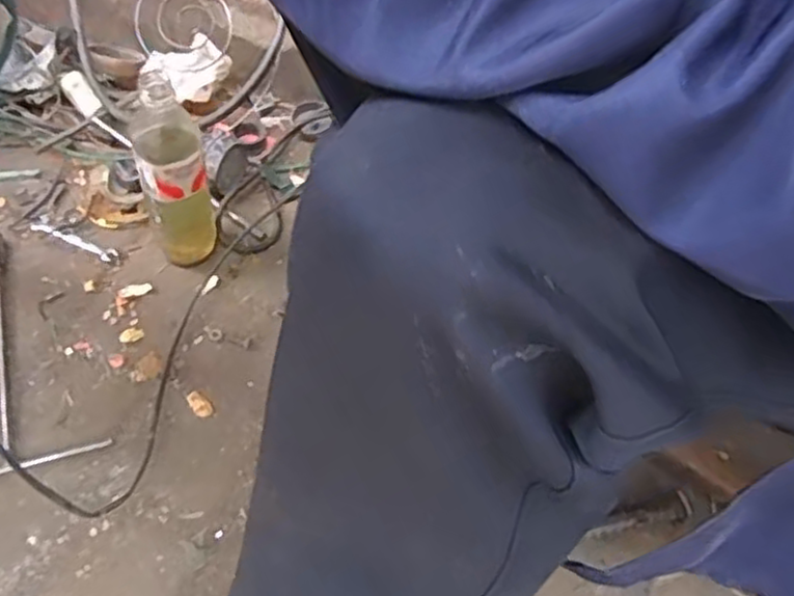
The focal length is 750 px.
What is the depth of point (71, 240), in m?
0.85
